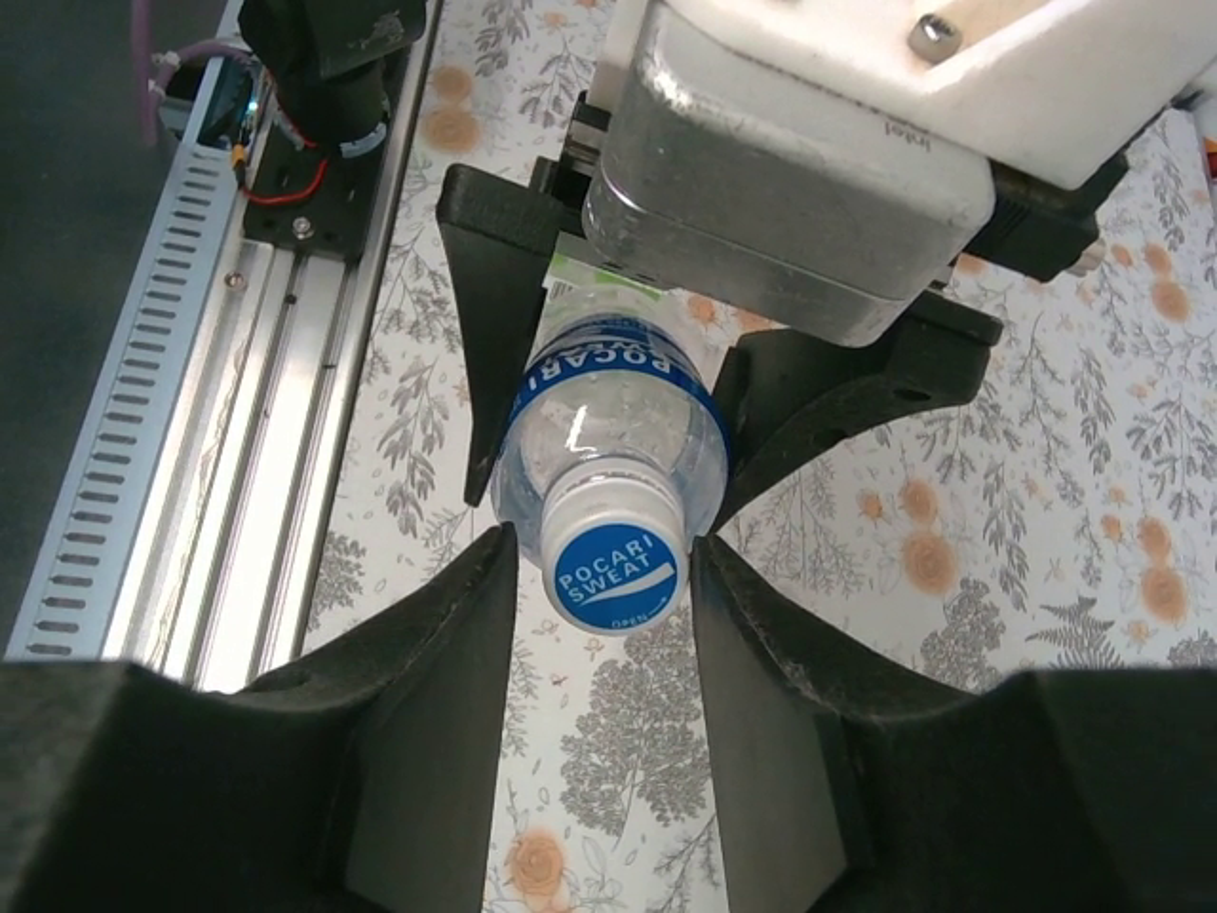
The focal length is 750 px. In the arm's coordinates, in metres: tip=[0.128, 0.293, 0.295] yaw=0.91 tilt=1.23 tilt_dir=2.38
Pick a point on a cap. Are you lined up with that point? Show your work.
Cap: pixel (615, 562)
Going straight down, the gripper lands at: (603, 549)
Offset right in the image ≈ 0.002 m
Offset up in the image ≈ -0.002 m
Image right, in the arm's axes = (cos(yaw), sin(yaw)) = (cos(0.91), sin(0.91)) = (0.614, 0.790)
Image up, in the arm's axes = (-sin(yaw), cos(yaw)) = (-0.790, 0.614)
Move = offset right · image right + offset up · image up = 0.002 · (0.614, 0.790) + (-0.002) · (-0.790, 0.614) = (0.003, 0.000) m
Target = tip + move = (0.128, 0.293) + (0.003, 0.000) = (0.131, 0.293) m
Distance to move = √(0.003² + 0.000²) = 0.003 m
Lined up (within 0.02 m)? 0.003 < 0.02, so yes
